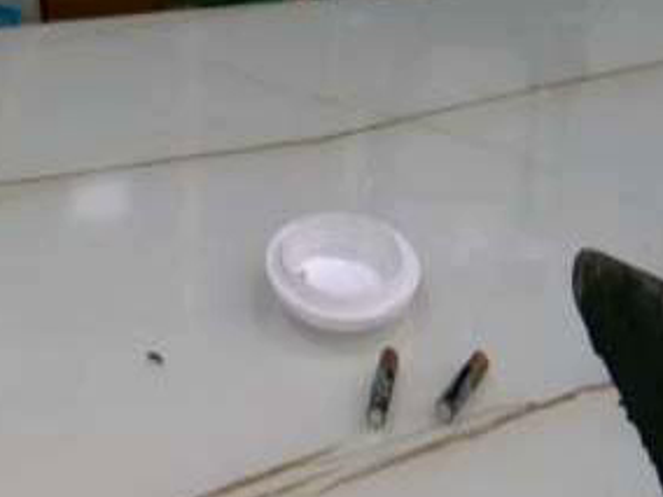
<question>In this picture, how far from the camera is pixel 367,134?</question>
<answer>61.0 centimeters</answer>
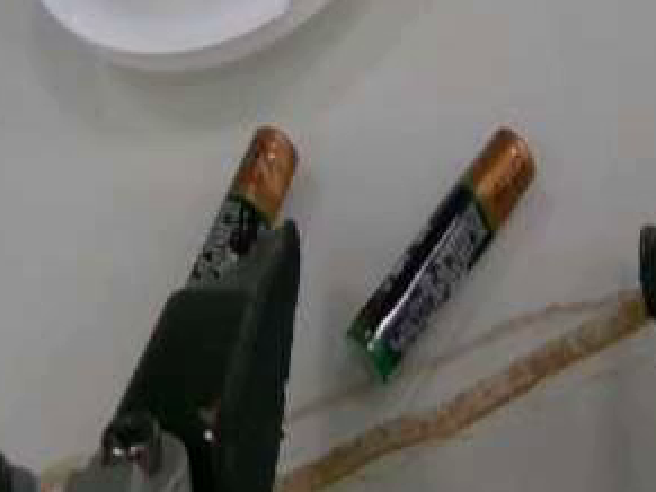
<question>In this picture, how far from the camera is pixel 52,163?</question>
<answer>15.1 centimeters</answer>
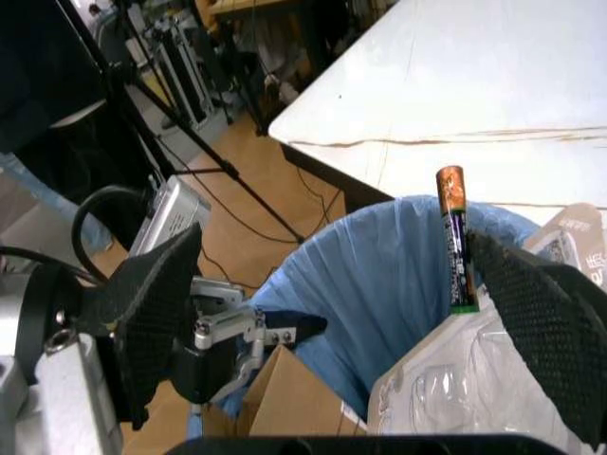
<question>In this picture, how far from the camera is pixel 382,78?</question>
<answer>43.5 centimeters</answer>
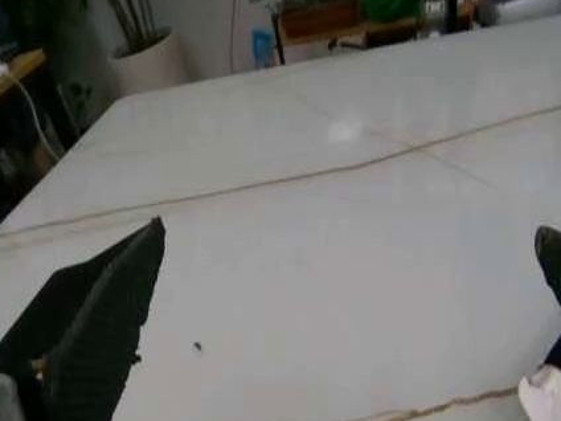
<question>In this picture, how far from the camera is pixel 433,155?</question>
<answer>48.0 centimeters</answer>
